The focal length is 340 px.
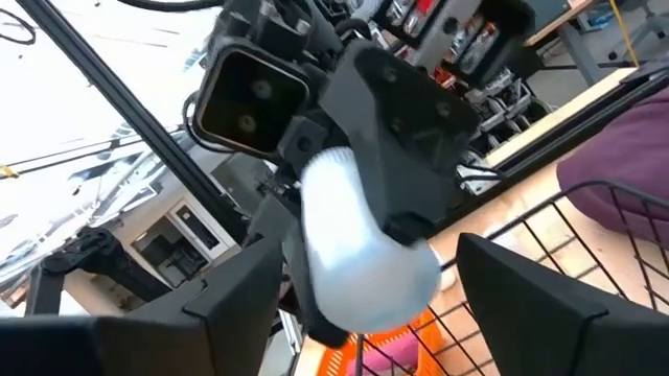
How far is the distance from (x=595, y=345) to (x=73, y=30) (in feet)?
2.69

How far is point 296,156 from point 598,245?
35.1 centimetres

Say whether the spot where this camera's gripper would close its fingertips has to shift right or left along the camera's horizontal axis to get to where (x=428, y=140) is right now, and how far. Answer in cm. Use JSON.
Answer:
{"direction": "right", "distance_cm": 2.3}

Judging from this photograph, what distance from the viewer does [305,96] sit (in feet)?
0.53

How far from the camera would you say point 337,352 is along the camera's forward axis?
0.44 metres

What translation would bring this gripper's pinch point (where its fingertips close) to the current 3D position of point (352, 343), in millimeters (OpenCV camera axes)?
(12, 186, 342)

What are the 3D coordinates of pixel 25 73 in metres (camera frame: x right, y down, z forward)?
(-2.530, -0.953, 2.733)

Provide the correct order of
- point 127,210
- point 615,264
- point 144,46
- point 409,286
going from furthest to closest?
point 127,210, point 144,46, point 615,264, point 409,286

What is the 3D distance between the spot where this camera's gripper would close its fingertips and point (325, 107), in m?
0.06

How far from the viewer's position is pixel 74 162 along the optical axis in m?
3.45

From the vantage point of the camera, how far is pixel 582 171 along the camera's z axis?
1.159 ft

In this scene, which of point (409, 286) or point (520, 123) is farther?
point (520, 123)

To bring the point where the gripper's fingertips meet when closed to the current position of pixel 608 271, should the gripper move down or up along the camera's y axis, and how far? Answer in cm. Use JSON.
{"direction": "down", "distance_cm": 5.7}

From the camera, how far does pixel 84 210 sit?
3.56 m

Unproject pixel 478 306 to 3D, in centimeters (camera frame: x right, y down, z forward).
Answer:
(3.9, 3.2, 9.3)

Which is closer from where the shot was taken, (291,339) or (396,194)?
(396,194)

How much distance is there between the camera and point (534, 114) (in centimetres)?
200.4

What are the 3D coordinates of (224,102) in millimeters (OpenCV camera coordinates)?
(-51, -40, 154)

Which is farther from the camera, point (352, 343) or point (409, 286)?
point (352, 343)

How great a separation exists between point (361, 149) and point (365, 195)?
0.060 ft

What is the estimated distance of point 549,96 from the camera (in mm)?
2813

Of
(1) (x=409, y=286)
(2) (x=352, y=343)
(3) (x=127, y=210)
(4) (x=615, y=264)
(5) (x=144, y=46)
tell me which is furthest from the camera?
(3) (x=127, y=210)

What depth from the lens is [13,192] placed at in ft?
10.45

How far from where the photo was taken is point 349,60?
120 mm

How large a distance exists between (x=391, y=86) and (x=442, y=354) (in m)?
0.34

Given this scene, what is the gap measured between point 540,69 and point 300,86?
4020 millimetres

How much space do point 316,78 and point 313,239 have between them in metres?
0.10
